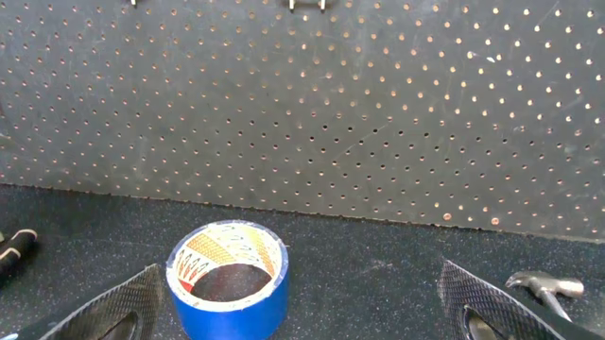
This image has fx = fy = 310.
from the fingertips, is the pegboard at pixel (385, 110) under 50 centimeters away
yes
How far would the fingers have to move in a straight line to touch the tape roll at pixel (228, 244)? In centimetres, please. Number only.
19.3
